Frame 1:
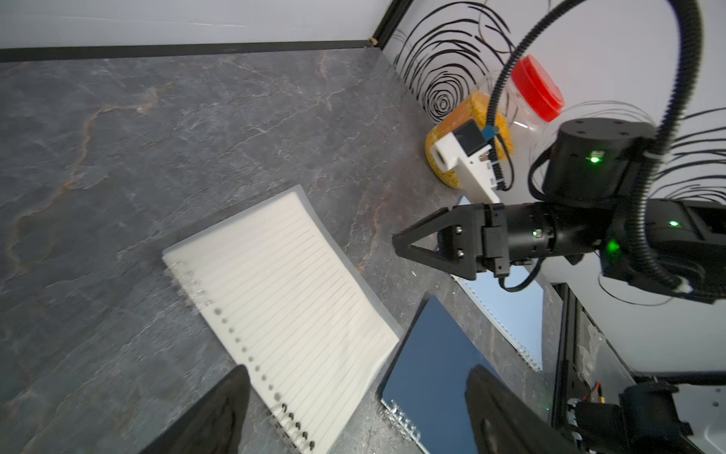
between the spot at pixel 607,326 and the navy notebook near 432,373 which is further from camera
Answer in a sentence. Between the spot at pixel 607,326 and the navy notebook near 432,373, the greater distance from the camera belongs to the spot at pixel 607,326.
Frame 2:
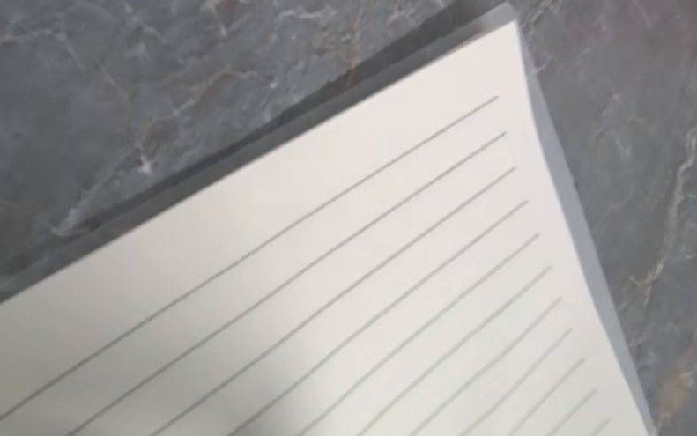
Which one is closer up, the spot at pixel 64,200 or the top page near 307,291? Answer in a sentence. Between the spot at pixel 64,200 and the top page near 307,291, the one closer to the camera is the spot at pixel 64,200.
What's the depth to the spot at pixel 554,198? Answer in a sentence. The camera is separated from the spot at pixel 554,198 by 0.154 m.
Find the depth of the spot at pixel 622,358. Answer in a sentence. The estimated depth of the spot at pixel 622,358 from the camera is 0.171 m.
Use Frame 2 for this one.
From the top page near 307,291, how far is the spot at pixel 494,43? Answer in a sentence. The 3D distance between the top page near 307,291 and the spot at pixel 494,43 comes to 0.073 m.
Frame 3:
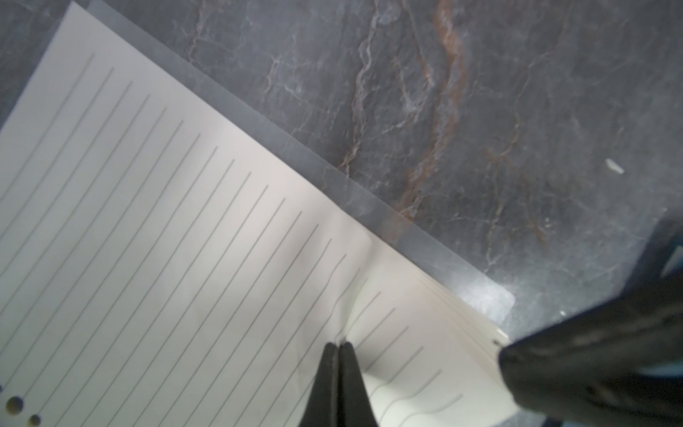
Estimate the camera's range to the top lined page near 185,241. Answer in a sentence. The distance between the lens and the top lined page near 185,241 is 0.097 m.
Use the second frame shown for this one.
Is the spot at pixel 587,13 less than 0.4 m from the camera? yes
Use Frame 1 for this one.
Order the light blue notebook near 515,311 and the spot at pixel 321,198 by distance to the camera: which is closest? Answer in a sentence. Between the light blue notebook near 515,311 and the spot at pixel 321,198, the one closer to the camera is the spot at pixel 321,198.
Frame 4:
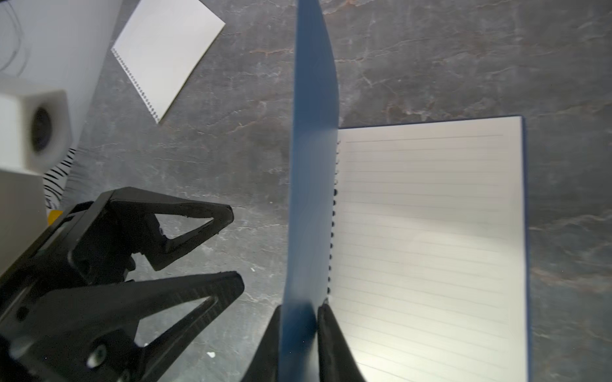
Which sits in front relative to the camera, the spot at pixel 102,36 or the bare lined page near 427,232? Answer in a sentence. Checking the spot at pixel 102,36 against the bare lined page near 427,232, the one with less depth is the bare lined page near 427,232.
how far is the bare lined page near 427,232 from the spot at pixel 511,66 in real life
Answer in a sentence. The distance of the spot at pixel 511,66 from the bare lined page near 427,232 is about 0.137 m.
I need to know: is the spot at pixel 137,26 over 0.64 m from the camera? no
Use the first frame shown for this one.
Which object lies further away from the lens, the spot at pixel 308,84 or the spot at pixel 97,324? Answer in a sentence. Given the spot at pixel 308,84 and the spot at pixel 97,324, the farther one from the lens is the spot at pixel 308,84.
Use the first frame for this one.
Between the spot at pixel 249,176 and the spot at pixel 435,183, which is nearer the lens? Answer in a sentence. Of the spot at pixel 435,183 and the spot at pixel 249,176, the one in front from the camera's view is the spot at pixel 249,176.
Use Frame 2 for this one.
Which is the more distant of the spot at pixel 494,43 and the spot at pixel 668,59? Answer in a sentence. Between the spot at pixel 494,43 and the spot at pixel 668,59, the object deeper in the scene is the spot at pixel 668,59.
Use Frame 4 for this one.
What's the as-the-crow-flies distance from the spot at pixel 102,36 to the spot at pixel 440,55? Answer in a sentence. distance from the spot at pixel 102,36 to the spot at pixel 440,55 is roughly 0.678 m
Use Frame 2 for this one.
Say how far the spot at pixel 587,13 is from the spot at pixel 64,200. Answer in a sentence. The spot at pixel 64,200 lies at a distance from the spot at pixel 587,13 of about 0.139 m.
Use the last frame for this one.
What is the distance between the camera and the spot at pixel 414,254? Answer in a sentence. The estimated depth of the spot at pixel 414,254 from the camera is 0.182 m.
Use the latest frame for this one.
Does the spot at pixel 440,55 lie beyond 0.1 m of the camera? yes
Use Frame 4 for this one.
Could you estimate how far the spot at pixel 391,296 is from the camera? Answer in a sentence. Seen from the camera, the spot at pixel 391,296 lies at a depth of 0.185 m.
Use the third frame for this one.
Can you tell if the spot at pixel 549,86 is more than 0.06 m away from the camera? yes
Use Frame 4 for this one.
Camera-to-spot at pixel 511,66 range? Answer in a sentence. Looking through the camera, the spot at pixel 511,66 is about 0.174 m away.
